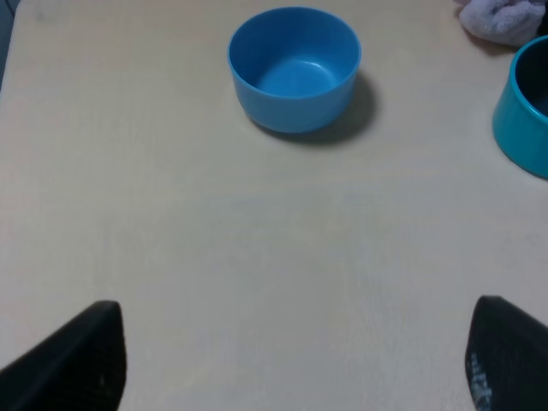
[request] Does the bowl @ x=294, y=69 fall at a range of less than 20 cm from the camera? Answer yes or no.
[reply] no
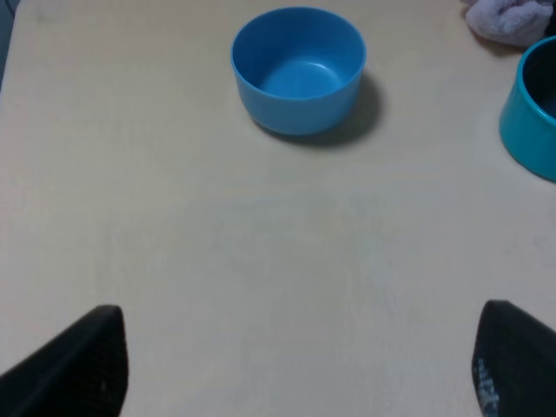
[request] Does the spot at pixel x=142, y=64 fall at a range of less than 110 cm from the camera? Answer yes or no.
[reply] yes
